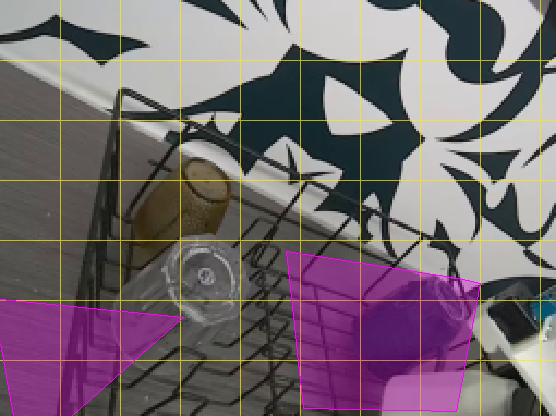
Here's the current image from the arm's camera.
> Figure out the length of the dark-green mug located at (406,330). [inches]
Around 5.1 inches, longest side.
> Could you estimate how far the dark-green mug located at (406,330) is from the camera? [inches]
Somewhere near 20.3 inches.
